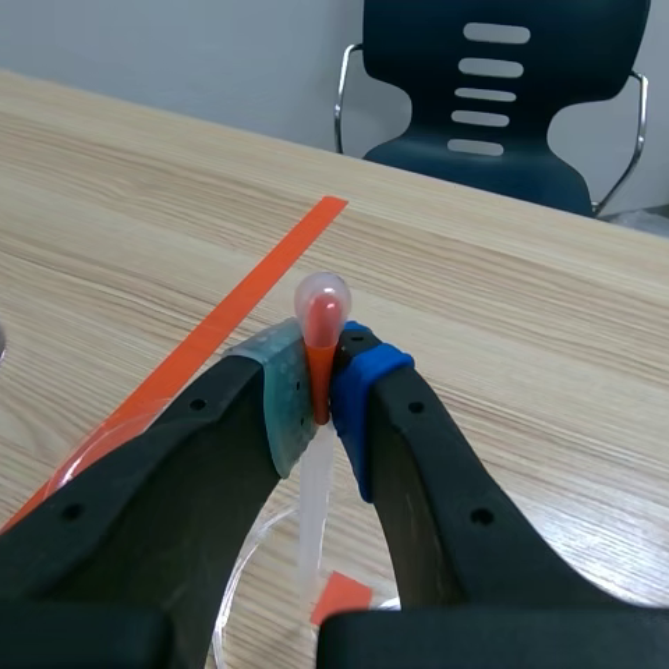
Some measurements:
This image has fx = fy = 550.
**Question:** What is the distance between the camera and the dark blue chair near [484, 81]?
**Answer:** Its depth is about 96.6 centimeters.

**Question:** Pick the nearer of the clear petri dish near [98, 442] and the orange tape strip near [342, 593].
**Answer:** The orange tape strip is closest.

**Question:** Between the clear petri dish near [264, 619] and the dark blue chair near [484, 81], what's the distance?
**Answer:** My estimate is 97.0 centimeters.

